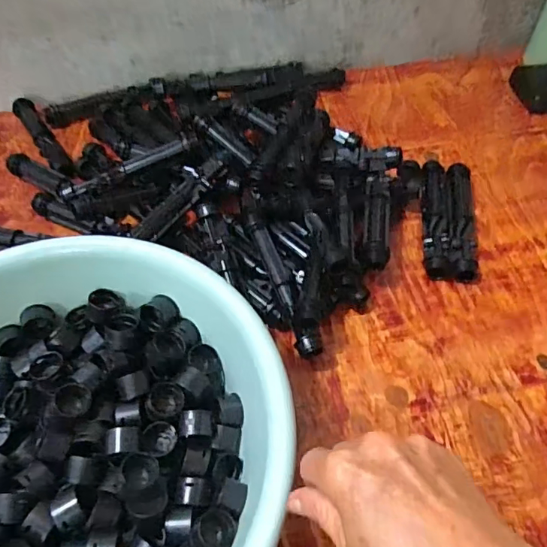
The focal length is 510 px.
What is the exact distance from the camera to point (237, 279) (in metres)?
0.459

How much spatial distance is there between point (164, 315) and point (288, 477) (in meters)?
0.165

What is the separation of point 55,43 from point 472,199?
1.660 ft

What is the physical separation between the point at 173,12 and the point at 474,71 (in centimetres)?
41.0

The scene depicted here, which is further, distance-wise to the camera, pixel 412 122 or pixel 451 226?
pixel 412 122

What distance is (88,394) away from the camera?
0.363m

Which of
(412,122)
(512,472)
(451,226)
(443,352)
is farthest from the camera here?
(412,122)

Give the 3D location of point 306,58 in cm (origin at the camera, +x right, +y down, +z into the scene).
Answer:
(4.3, -28.4, 67.7)

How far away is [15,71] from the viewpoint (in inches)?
23.97

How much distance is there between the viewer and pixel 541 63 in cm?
70.1

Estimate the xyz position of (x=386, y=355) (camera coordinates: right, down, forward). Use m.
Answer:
(0.099, 0.071, 0.447)

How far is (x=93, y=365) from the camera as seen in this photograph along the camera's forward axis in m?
0.377

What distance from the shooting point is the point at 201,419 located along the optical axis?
0.367 metres

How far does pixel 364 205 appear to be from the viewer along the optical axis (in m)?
0.496

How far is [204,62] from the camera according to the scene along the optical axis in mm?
652

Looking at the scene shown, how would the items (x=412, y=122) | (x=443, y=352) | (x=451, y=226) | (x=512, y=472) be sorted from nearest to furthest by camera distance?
(x=512, y=472) < (x=443, y=352) < (x=451, y=226) < (x=412, y=122)

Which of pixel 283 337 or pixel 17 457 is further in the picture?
pixel 283 337

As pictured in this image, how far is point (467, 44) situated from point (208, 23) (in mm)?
362

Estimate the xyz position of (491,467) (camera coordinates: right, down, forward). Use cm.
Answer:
(16.8, 15.0, 39.7)

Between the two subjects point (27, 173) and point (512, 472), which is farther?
point (27, 173)

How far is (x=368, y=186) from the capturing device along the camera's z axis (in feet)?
1.700

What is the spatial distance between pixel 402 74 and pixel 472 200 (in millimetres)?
254

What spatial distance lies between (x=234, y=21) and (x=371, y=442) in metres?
0.548
